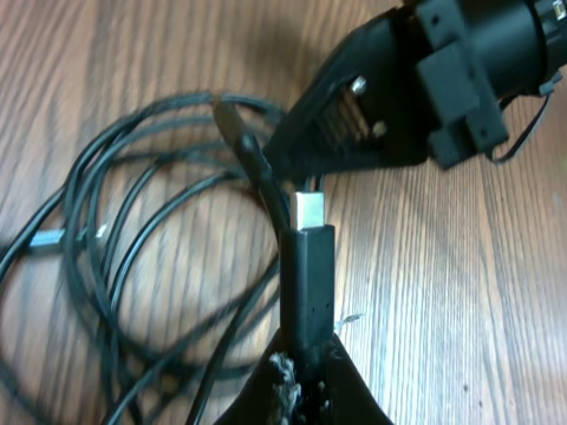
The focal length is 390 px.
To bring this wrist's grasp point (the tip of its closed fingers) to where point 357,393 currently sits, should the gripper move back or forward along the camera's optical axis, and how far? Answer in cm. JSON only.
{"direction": "back", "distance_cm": 3.3}

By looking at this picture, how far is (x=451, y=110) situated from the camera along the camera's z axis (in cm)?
13.8

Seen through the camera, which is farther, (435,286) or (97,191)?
(435,286)

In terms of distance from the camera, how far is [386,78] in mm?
162

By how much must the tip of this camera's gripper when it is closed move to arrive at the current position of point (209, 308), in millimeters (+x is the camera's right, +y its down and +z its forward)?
(-44, 15, 103)

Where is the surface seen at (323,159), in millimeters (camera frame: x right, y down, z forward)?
(20, -26, 189)

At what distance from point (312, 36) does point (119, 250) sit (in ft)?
0.619

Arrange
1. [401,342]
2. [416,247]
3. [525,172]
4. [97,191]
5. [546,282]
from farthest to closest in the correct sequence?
[525,172] > [546,282] > [416,247] > [401,342] > [97,191]

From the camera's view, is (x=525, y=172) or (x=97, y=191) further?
(x=525, y=172)

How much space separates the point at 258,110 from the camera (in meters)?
0.234

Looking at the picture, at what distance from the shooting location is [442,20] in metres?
0.131

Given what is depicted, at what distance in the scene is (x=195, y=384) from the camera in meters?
0.187

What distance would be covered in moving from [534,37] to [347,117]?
3.26 inches

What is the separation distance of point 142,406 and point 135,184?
10.5cm

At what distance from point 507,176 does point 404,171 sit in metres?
0.108

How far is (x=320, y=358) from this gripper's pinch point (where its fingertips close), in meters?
0.013

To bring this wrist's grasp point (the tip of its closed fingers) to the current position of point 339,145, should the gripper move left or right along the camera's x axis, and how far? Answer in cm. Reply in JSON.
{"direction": "right", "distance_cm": 2.1}

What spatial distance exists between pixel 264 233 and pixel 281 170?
4.1 centimetres

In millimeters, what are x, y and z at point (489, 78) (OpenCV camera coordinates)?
(87, -57, 154)

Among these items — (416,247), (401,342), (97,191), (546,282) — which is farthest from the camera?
(546,282)

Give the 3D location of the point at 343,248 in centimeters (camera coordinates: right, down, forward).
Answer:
(3.7, 2.2, 23.4)

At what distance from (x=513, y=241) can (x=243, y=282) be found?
220 mm

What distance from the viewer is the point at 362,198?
24.8cm

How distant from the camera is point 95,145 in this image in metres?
0.195

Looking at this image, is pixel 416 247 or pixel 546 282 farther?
pixel 546 282

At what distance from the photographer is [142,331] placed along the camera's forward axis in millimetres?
185

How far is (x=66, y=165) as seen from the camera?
0.192m
